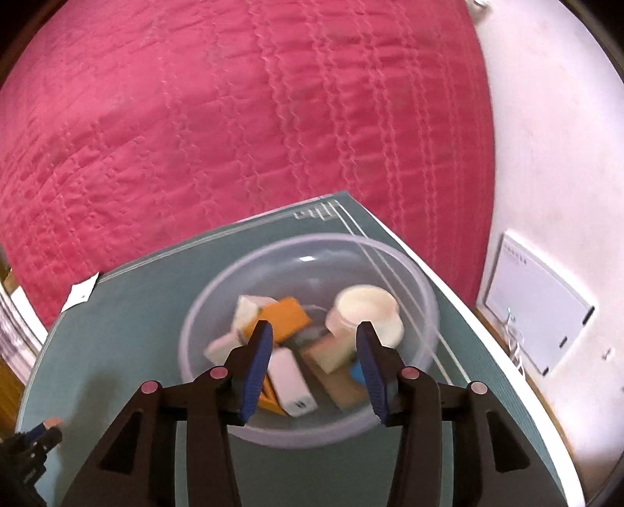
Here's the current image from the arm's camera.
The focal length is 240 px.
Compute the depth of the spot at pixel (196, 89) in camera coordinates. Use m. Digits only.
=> 0.319
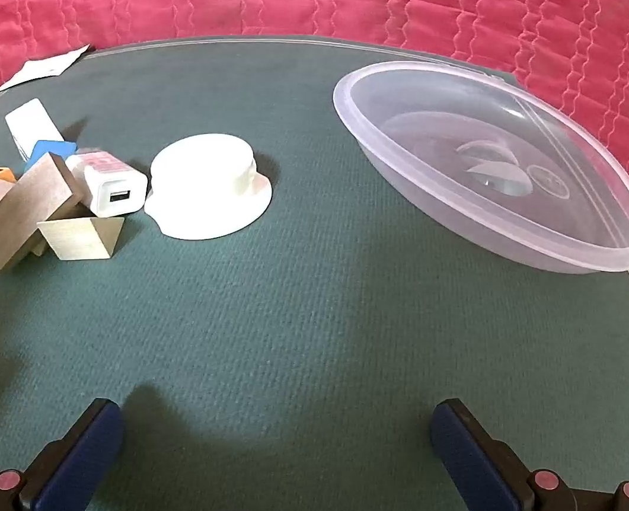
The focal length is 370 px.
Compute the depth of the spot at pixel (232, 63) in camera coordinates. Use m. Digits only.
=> 0.341
